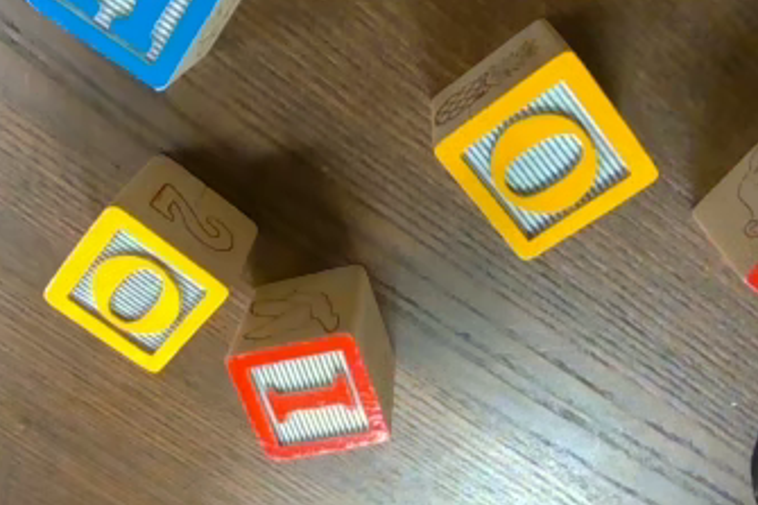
the red-faced cube at pixel 313,361 distance along gripper axis = 5.3 centimetres
the yellow-faced cube at pixel 539,150 distance along gripper axis = 5.2 centimetres
sideways alignment to the yellow-faced cube at pixel 539,150 = right by 3.5 centimetres
the red-faced cube at pixel 313,361 lateral position vs fingertips = left by 0.7 centimetres
